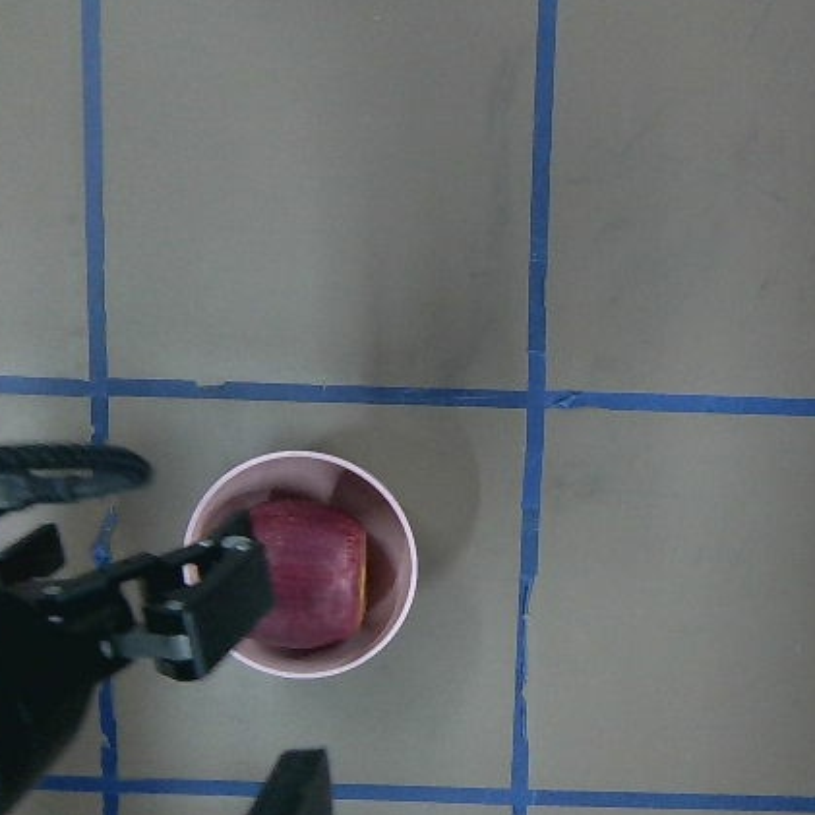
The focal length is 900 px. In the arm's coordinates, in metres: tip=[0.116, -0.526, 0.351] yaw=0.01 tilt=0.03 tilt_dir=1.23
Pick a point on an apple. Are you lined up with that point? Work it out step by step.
Apple: pixel (316, 544)
Spot straight below the gripper: (552, 499)
Gap right in the picture ≈ -0.122 m
Gap up in the picture ≈ -0.014 m
Picture right, in the arm's axes = (cos(yaw), sin(yaw)) = (cos(0.01), sin(0.01)) = (1.000, 0.010)
Picture up, in the arm's axes = (-sin(yaw), cos(yaw)) = (-0.010, 1.000)
Move = gap right × picture right + gap up × picture up = -0.122 × (1.000, 0.010) + (-0.014) × (-0.010, 1.000) = (-0.122, -0.015) m
Goal = tip + move = (0.116, -0.526) + (-0.122, -0.015) = (-0.006, -0.541) m
Length of the move = √((-0.122)² + (-0.015)²) = 0.123 m
Lined up (within 0.02 m)? 0.123 ≥ 0.02, so no
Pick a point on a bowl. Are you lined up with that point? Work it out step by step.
Bowl: pixel (320, 477)
Spot straight below the gripper: (552, 499)
Gap right in the picture ≈ -0.129 m
Gap up in the picture ≈ 0.016 m
Picture right, in the arm's axes = (cos(yaw), sin(yaw)) = (cos(0.01), sin(0.01)) = (1.000, 0.010)
Picture up, in the arm's axes = (-sin(yaw), cos(yaw)) = (-0.010, 1.000)
Move = gap right × picture right + gap up × picture up = -0.129 × (1.000, 0.010) + 0.016 × (-0.010, 1.000) = (-0.129, 0.015) m
Goal = tip + move = (0.116, -0.526) + (-0.129, 0.015) = (-0.013, -0.511) m
Length of the move = √((-0.129)² + 0.015²) = 0.130 m
Lined up (within 0.02 m)? 0.130 ≥ 0.02, so no
